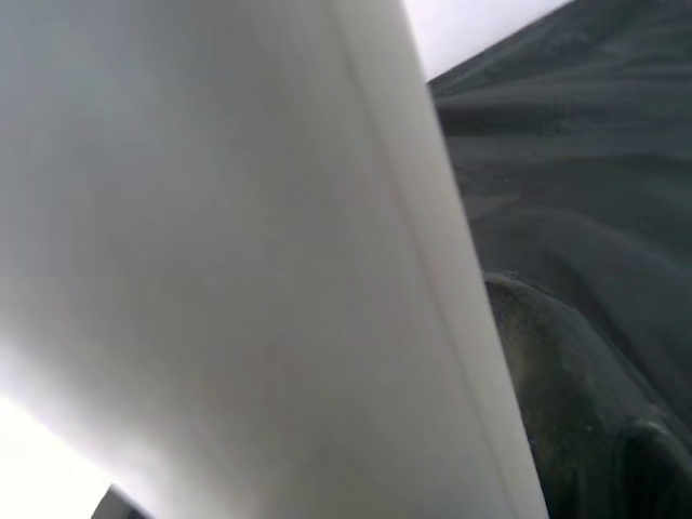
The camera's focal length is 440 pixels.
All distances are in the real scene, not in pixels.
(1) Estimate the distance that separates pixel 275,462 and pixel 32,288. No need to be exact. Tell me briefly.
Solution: It comes to 3 centimetres.
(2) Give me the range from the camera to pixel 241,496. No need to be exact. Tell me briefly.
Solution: 5 centimetres from the camera.
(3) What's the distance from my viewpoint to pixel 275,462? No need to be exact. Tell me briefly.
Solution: Pixel 275,462 sits about 5 centimetres away.
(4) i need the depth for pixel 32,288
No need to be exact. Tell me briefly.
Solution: It's about 4 centimetres away.
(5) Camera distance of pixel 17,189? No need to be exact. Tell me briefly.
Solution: I'd estimate 4 centimetres.
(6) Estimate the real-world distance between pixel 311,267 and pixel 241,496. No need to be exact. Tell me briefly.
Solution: It comes to 3 centimetres.
